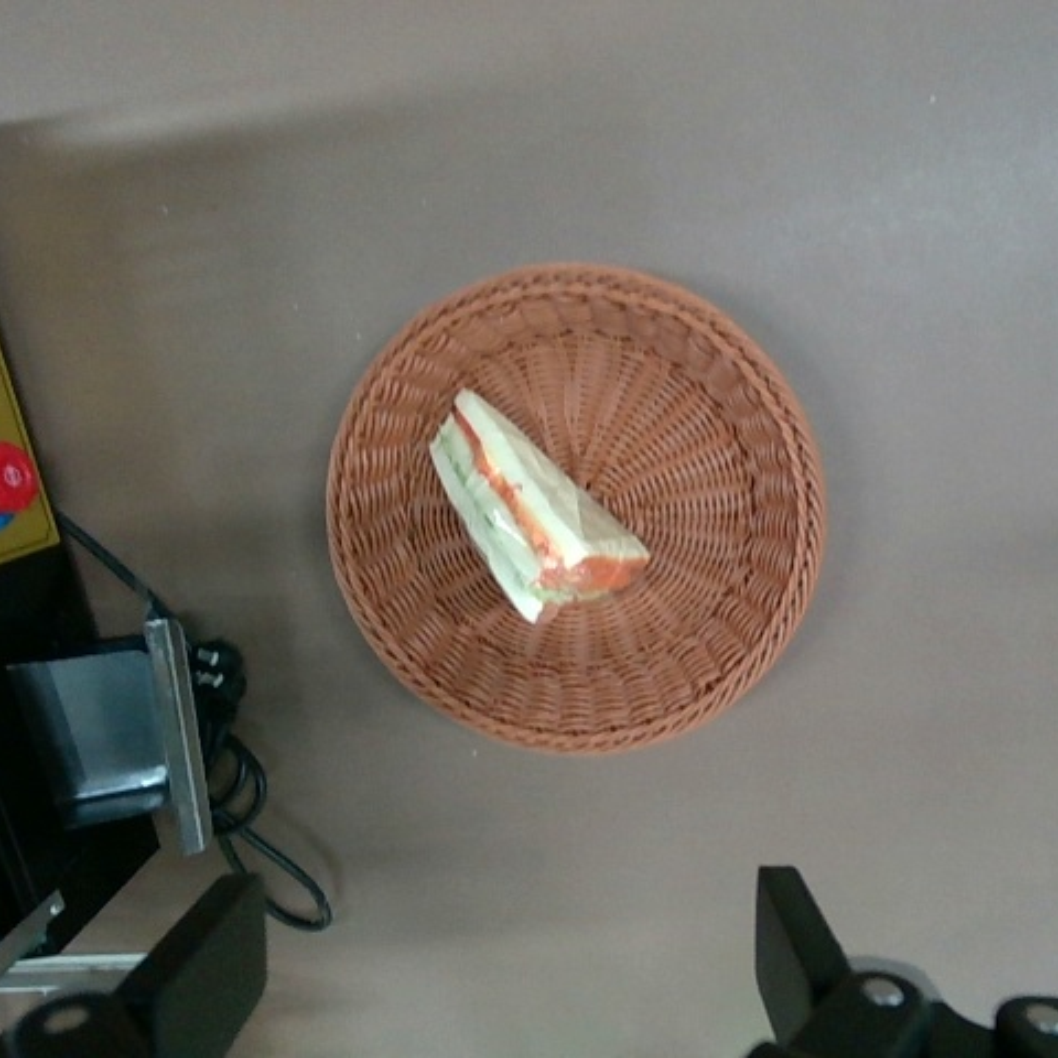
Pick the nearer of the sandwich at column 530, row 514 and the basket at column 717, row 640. The sandwich.
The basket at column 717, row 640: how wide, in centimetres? Approx. 29.1 centimetres.
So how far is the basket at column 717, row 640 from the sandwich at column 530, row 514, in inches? Approx. 6.4 inches.
